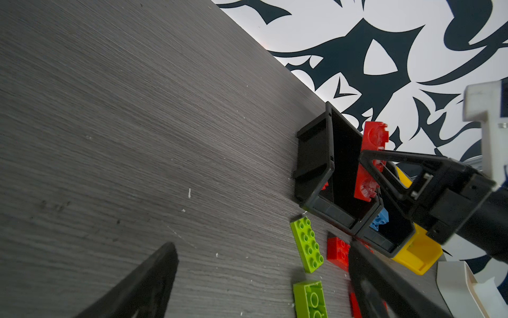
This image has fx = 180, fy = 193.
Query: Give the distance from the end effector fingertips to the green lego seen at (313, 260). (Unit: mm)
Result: Approximately 189 mm
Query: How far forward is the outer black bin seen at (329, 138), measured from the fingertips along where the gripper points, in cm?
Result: Approximately 18.8 cm
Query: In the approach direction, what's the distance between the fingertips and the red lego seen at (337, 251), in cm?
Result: Approximately 11.7 cm
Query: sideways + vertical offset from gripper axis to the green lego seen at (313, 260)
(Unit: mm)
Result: 75 mm to the right / 146 mm down
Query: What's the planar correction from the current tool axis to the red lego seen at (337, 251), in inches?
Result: 4.8 in to the right / 6.4 in down
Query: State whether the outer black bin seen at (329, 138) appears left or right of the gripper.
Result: Right
